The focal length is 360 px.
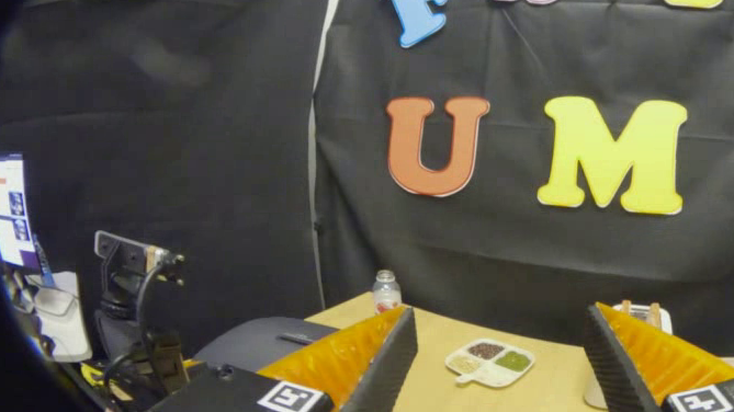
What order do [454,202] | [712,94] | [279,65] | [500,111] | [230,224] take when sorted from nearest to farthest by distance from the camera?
1. [712,94]
2. [500,111]
3. [454,202]
4. [279,65]
5. [230,224]

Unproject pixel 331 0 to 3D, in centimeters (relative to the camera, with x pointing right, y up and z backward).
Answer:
(-18.4, 74.1, -97.6)

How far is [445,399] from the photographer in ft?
1.767

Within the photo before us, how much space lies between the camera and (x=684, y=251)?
20.56 inches

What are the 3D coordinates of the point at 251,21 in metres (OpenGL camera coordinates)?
(-0.462, 0.664, -0.998)

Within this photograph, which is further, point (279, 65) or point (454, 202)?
point (279, 65)

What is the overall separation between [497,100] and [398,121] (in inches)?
11.09

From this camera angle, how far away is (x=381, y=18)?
93.5 centimetres

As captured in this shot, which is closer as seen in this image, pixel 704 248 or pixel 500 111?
pixel 704 248

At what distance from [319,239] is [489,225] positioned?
558 millimetres

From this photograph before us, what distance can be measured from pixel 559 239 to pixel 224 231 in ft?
3.396

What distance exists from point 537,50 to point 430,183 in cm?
49.2

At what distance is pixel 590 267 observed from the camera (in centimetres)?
67.5

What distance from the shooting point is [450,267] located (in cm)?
91.7

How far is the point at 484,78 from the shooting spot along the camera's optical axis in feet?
2.701

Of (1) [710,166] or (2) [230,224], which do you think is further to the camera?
(2) [230,224]

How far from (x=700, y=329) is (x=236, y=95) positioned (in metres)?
1.518

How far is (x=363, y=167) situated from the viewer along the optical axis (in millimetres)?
1005

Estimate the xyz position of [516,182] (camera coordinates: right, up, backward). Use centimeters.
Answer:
(36.2, 6.4, -79.1)

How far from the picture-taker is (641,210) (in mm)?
596

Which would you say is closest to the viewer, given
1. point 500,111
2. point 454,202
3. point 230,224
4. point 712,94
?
point 712,94

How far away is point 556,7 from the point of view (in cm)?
67.0

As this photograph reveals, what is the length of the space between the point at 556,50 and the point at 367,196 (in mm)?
687
